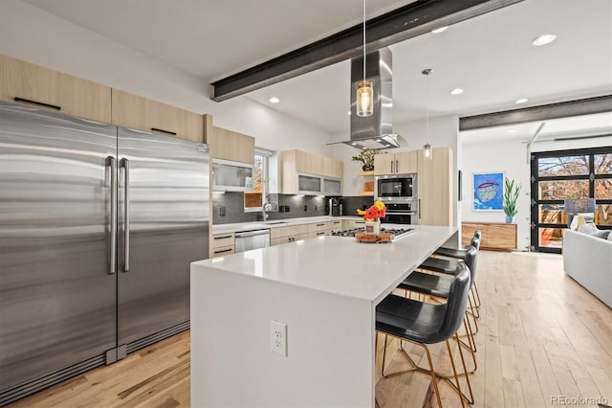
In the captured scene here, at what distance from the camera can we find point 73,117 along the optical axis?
200cm

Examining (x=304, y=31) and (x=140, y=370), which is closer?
(x=140, y=370)

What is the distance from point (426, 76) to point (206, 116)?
2711 millimetres

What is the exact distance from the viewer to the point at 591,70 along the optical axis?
3473 mm

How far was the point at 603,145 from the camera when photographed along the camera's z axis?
634 centimetres

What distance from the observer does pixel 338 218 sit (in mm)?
5562

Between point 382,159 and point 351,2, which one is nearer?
point 351,2

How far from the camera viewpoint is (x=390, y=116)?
10.3 ft

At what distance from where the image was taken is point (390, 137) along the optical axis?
296 cm

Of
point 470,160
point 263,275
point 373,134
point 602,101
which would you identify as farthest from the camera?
point 470,160

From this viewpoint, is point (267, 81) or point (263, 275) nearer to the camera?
point (263, 275)

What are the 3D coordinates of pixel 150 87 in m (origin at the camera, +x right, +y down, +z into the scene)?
(-1.66, -1.24, 3.09)

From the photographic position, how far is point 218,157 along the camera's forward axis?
11.3 ft

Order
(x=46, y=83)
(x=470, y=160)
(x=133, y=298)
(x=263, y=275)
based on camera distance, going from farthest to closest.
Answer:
1. (x=470, y=160)
2. (x=133, y=298)
3. (x=46, y=83)
4. (x=263, y=275)

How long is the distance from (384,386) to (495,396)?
683mm

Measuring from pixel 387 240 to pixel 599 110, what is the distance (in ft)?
14.6

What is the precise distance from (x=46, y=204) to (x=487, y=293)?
4.72 m

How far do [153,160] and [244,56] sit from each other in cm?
151

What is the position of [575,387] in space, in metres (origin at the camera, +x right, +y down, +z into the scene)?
(1.77, 1.21, 1.90)

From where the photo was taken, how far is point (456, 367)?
2.12m

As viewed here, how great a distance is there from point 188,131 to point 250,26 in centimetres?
114

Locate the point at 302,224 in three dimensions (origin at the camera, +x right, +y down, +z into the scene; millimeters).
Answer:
(-51, 312, 4387)

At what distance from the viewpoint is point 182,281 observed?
8.89 feet
